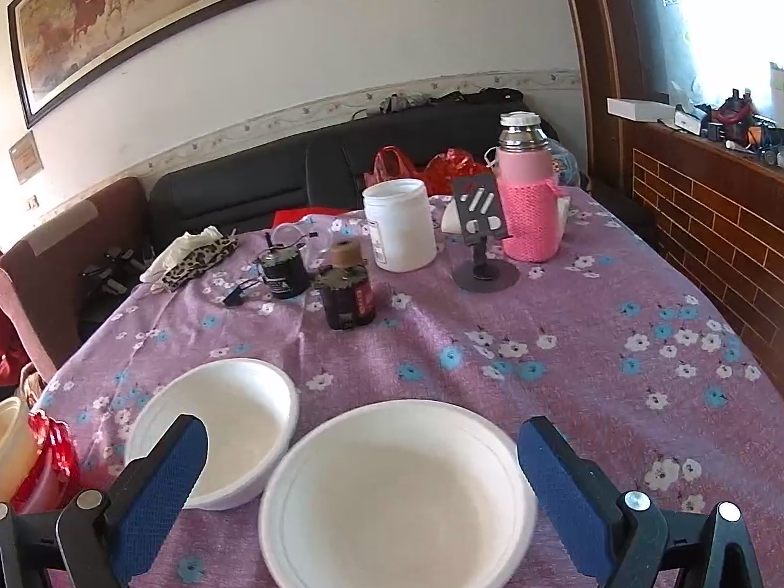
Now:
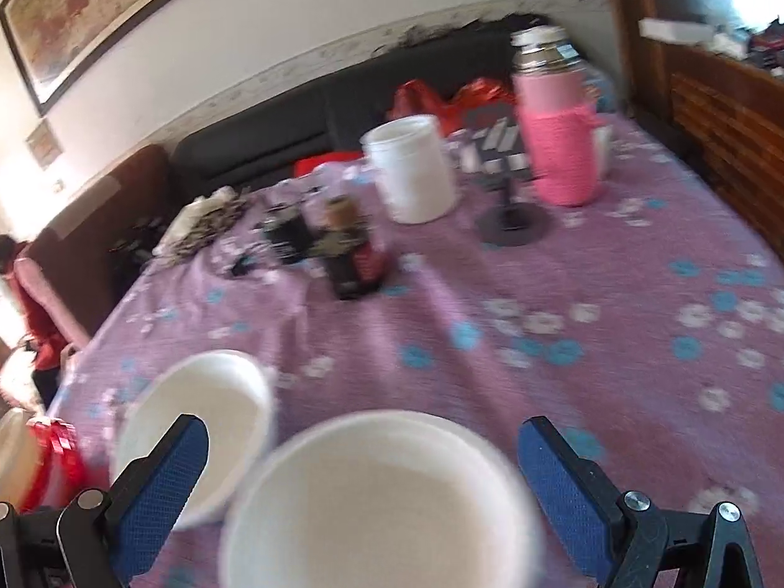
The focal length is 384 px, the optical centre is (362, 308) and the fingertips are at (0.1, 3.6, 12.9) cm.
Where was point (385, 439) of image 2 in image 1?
[401, 423]
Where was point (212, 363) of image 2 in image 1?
[227, 369]
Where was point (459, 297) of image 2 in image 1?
[444, 328]
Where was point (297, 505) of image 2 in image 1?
[321, 481]
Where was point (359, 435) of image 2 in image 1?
[379, 419]
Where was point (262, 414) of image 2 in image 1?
[287, 405]
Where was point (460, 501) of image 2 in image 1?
[467, 474]
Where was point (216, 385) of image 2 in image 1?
[229, 388]
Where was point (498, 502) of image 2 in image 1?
[501, 474]
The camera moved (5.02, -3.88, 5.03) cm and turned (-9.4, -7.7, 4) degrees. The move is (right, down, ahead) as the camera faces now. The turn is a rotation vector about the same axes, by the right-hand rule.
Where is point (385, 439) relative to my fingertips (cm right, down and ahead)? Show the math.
Match in image 1: (401, 423)
Lens distortion: small
With the camera's turn undone = (401, 423) rotated by (9.4, 7.7, -4) degrees = (458, 354)
Parallax in y = 354 - 439 = -85 px
Pixels from centre = 354 - 308 = 46 px
Depth = (focal length · move down - pixels from centre · move ahead) / parallax = (384 · (-3.88) - 46 · 5.03) / (-85) = (-1489.92 - 231.38) / (-85) = -1721.3 / (-85) = 20.3 cm
Right of the camera ≈ 1.3 cm
Down from the camera ≈ 7.2 cm
Offset = (right, down, depth) - fingertips = (1.3, 7.2, 20.3) - (0.1, 3.6, 12.9) = (1.2, 3.6, 7.4) cm
Would the fingertips close on that exact spot? no
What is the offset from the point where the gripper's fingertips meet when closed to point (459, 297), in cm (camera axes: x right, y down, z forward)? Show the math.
Match in image 1: (444, 328)
Lens distortion: small
With the camera's turn undone = (444, 328) rotated by (9.4, 7.7, -4) degrees = (500, 256)
Parallax in x = 500 - 459 = 41 px
Pixels from centre = 500 - 362 = 138 px
Depth = (focal length · move right - pixels from centre · move ahead) / parallax = (384 · 5.02 - 138 · 5.03) / 41 = (1927.68 - 694.14) / 41 = 1233.54 / 41 = 30.1 cm
Right of the camera ≈ 7.8 cm
Down from the camera ≈ -0.9 cm
Offset = (right, down, depth) - fingertips = (7.8, -0.9, 30.1) - (0.1, 3.6, 12.9) = (7.7, -4.5, 17.2) cm
Would the fingertips close on that exact spot? no
